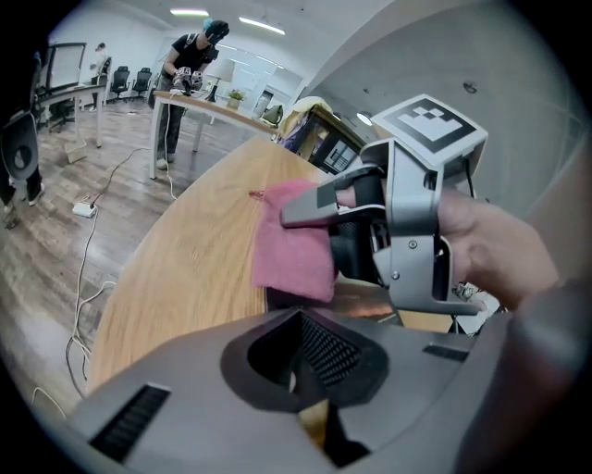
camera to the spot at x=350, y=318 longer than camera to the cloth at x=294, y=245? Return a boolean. false
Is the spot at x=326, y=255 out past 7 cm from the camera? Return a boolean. true
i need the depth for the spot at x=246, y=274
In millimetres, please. 113 mm
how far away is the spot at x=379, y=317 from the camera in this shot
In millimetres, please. 166 mm
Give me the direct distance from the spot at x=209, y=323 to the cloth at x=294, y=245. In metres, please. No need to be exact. 0.10 m
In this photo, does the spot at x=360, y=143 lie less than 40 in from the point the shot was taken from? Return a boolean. true
